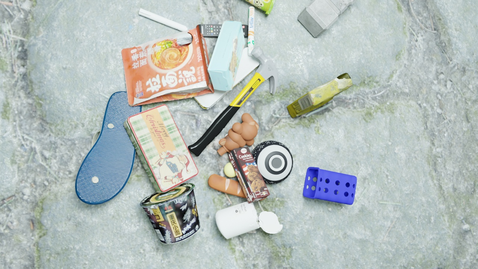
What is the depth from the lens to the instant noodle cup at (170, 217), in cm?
84.9
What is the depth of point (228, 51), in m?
0.845
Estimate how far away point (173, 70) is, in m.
0.840
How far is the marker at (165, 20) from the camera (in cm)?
90.9
